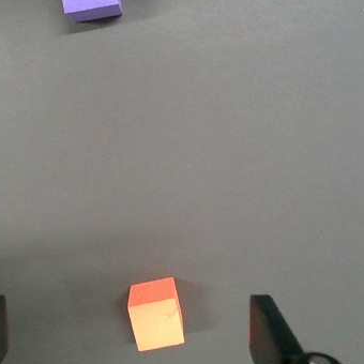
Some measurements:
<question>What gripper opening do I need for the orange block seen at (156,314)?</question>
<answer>about 0.066 m</answer>
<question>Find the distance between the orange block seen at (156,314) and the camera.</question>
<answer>about 0.522 m</answer>
